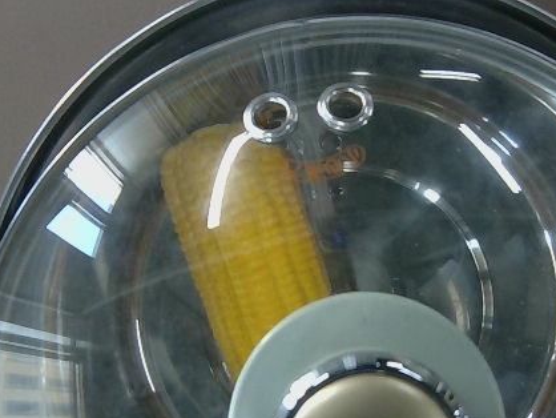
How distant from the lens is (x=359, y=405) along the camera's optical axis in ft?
0.43

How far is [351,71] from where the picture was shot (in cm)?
19.0

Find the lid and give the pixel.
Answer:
[540,245]

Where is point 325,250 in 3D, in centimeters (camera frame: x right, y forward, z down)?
(1.6, 20.2, 1.4)

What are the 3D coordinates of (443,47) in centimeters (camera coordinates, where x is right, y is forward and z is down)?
(4.9, 18.0, -4.8)

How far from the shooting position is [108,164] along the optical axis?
19.3cm

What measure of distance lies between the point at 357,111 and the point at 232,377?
3.83 inches

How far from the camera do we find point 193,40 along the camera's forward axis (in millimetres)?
189

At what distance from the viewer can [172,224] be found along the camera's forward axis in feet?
0.67

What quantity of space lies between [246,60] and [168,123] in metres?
0.03

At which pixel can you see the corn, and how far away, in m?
(248, 245), 0.201 m

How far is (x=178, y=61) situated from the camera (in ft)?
0.61

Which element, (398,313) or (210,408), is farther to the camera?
(210,408)

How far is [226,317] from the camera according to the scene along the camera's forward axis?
0.674 ft

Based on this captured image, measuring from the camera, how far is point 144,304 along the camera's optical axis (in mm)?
208

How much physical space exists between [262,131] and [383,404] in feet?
0.33

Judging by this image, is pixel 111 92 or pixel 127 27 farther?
pixel 127 27

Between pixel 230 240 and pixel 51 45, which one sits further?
pixel 51 45

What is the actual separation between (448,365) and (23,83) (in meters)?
0.28
